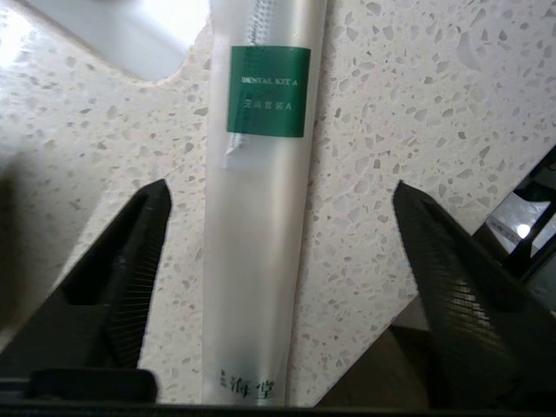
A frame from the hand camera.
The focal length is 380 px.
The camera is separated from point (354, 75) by 13 cm.
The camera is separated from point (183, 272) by 15 cm.
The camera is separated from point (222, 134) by 13 cm.
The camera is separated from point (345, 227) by 15 cm.
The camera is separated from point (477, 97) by 14 cm.
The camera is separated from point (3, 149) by 14 cm.
